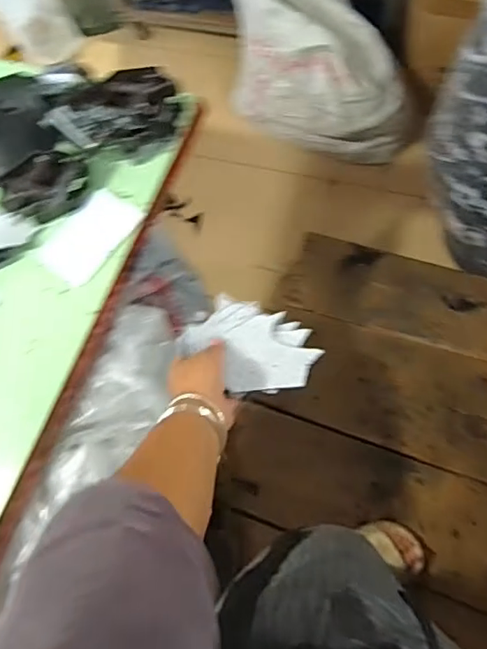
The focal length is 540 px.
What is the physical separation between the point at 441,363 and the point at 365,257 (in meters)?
0.34

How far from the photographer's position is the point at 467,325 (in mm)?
1442

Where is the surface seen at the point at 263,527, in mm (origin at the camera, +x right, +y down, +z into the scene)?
(45, 436, 1329)

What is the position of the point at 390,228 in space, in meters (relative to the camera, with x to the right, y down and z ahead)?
(0.472, -0.313, 1.694)

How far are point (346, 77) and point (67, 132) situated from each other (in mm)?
883

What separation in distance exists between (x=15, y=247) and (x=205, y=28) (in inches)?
62.28

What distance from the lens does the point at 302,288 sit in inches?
57.29

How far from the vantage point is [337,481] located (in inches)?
52.31

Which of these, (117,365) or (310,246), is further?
(310,246)

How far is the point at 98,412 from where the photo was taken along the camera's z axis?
2.740 ft

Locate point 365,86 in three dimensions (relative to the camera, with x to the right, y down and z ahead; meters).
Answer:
(0.350, -0.678, 1.427)

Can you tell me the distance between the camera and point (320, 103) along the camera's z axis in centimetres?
151.9

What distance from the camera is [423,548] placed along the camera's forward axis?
1253 millimetres

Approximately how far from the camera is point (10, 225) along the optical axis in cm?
90.5

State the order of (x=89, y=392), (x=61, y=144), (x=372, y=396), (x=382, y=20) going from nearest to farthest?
(x=89, y=392) < (x=61, y=144) < (x=372, y=396) < (x=382, y=20)

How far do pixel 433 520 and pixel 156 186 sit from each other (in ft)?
3.08

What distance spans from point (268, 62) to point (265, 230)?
541mm

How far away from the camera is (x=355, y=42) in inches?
58.78

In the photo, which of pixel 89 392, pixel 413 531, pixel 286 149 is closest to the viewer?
pixel 89 392

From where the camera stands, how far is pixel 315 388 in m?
1.43

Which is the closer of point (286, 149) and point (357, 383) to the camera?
point (357, 383)

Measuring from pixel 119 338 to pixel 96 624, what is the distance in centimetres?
64.0

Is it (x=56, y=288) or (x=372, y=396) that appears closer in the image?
(x=56, y=288)
